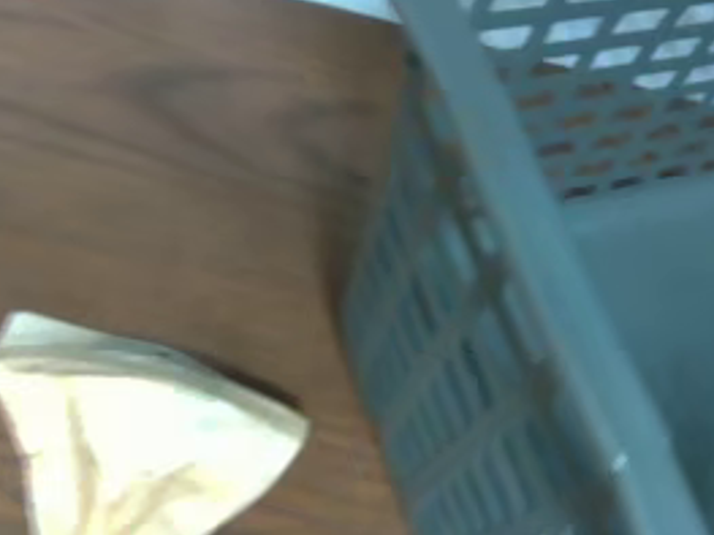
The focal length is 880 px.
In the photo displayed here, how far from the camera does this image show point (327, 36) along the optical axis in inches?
23.07

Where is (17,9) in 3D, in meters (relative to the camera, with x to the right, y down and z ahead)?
(-0.199, -0.151, 0.535)

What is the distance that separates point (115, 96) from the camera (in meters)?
0.525

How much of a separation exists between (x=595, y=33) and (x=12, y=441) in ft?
1.069

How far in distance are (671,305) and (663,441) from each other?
349 mm

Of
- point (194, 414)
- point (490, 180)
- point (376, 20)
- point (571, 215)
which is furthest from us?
point (376, 20)

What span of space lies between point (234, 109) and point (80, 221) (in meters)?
0.118

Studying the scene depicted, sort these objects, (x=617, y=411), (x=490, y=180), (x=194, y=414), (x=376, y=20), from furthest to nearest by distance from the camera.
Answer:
(x=376, y=20), (x=194, y=414), (x=490, y=180), (x=617, y=411)

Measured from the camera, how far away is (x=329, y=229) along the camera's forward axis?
52.1 cm

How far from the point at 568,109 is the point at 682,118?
0.089m

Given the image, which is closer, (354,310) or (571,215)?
(354,310)

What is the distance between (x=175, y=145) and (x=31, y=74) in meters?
0.090

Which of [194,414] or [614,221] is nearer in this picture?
[194,414]

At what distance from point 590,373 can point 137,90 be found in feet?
1.322

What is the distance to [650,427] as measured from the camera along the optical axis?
0.190 meters

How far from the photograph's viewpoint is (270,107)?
550 mm

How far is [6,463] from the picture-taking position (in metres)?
0.418

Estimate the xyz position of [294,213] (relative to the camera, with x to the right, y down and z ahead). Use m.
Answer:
(-0.036, -0.031, 0.520)

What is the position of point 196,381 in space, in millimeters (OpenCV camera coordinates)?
(-76, 55, 425)

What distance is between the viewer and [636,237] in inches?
20.95

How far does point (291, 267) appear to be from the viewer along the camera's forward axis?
1.650 feet

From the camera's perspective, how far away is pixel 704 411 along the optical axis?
0.489 meters

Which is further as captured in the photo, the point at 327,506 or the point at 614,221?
the point at 614,221
